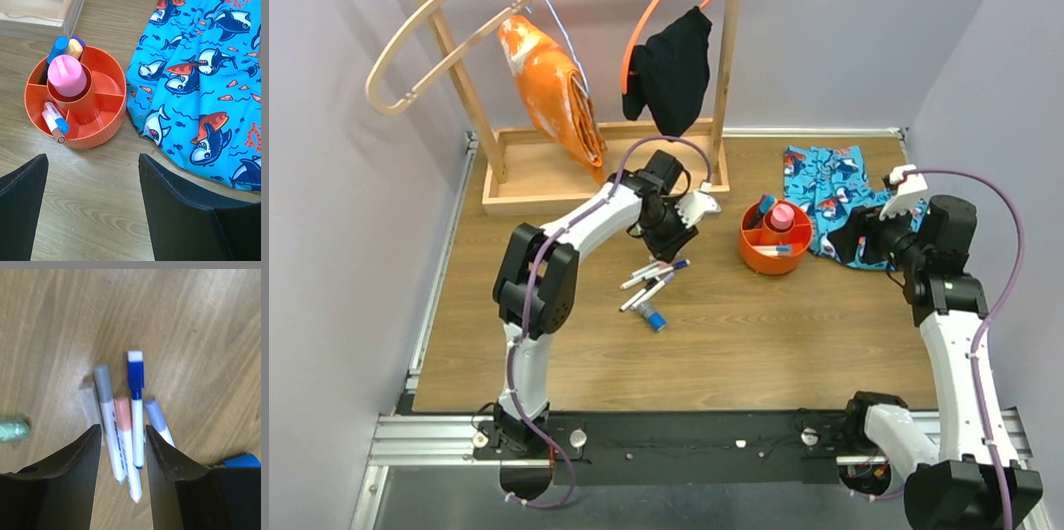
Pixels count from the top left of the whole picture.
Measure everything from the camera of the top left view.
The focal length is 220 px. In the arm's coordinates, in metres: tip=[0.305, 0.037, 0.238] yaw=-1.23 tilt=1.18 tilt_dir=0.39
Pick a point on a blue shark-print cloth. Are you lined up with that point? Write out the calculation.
Blue shark-print cloth: at (210, 79)
Where the gripper would land if lowered straight down: (115, 183)
Gap right in the image ≈ 0.156 m
Gap up in the image ≈ 0.146 m
Image right, in the arm's axes = (cos(yaw), sin(yaw)) = (cos(-1.23), sin(-1.23)) = (0.334, -0.942)
Image up, in the arm's axes = (-sin(yaw), cos(yaw)) = (0.942, 0.334)
Move = gap right × image right + gap up × image up = 0.156 × (0.334, -0.942) + 0.146 × (0.942, 0.334) = (0.190, -0.098) m
Target = tip + move = (0.305, 0.037) + (0.190, -0.098) = (0.495, -0.061) m
Length of the move = √(0.190² + (-0.098)²) = 0.214 m
Lined up (within 0.02 m)? 0.214 ≥ 0.02, so no
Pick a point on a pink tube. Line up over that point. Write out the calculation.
Pink tube: at (67, 74)
Where the gripper would land if lowered straight down: (115, 183)
Gap right in the image ≈ -0.039 m
Gap up in the image ≈ 0.109 m
Image right, in the arm's axes = (cos(yaw), sin(yaw)) = (cos(-1.23), sin(-1.23)) = (0.334, -0.942)
Image up, in the arm's axes = (-sin(yaw), cos(yaw)) = (0.942, 0.334)
Move = gap right × image right + gap up × image up = -0.039 × (0.334, -0.942) + 0.109 × (0.942, 0.334) = (0.090, 0.073) m
Target = tip + move = (0.305, 0.037) + (0.090, 0.073) = (0.395, 0.110) m
Length of the move = √(0.090² + 0.073²) = 0.116 m
Lined up before the move (within 0.02 m)? 0.116 ≥ 0.02, so no
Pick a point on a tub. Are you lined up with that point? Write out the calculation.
Tub: at (88, 141)
Where the gripper would land if lowered straight down: (115, 183)
Gap right in the image ≈ -0.031 m
Gap up in the image ≈ 0.052 m
Image right, in the arm's axes = (cos(yaw), sin(yaw)) = (cos(-1.23), sin(-1.23)) = (0.334, -0.942)
Image up, in the arm's axes = (-sin(yaw), cos(yaw)) = (0.942, 0.334)
Move = gap right × image right + gap up × image up = -0.031 × (0.334, -0.942) + 0.052 × (0.942, 0.334) = (0.039, 0.047) m
Target = tip + move = (0.305, 0.037) + (0.039, 0.047) = (0.344, 0.084) m
Length of the move = √(0.039² + 0.047²) = 0.061 m
Lined up (within 0.02 m)? 0.061 ≥ 0.02, so no
